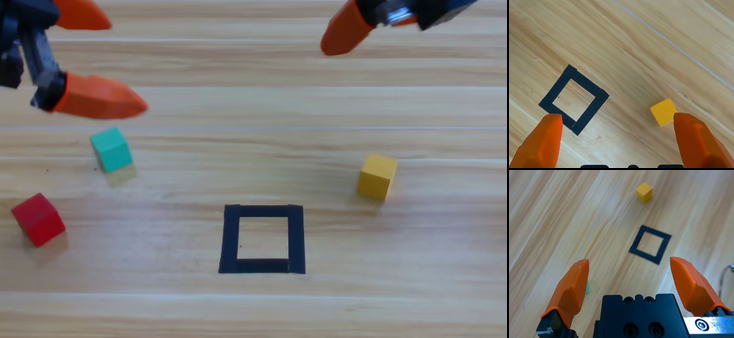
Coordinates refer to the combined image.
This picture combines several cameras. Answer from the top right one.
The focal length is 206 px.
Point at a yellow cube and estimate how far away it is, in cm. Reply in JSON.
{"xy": [663, 111], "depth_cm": 35.8}
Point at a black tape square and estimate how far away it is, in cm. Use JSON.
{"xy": [588, 82], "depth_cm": 40.8}
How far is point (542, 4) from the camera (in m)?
0.41
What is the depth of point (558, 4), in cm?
41.3
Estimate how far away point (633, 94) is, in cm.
40.2
